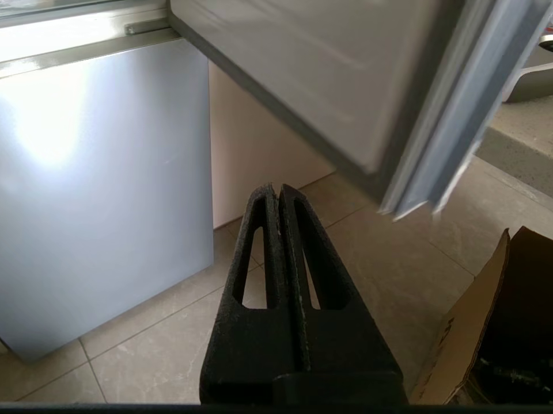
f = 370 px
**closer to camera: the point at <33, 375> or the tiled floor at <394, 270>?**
The point at <33, 375>.

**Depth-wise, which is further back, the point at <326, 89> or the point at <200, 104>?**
The point at <200, 104>.

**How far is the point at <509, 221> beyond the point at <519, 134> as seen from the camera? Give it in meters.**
Approximately 1.070 m.

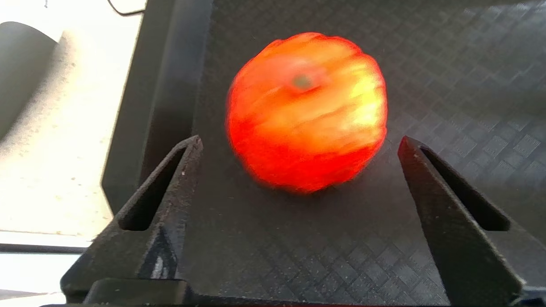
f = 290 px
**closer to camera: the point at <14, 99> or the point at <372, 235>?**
The point at <372, 235>.

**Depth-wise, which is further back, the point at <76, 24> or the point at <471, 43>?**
The point at <76, 24>.

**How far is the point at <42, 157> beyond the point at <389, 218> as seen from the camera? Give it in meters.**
Approximately 0.082 m.

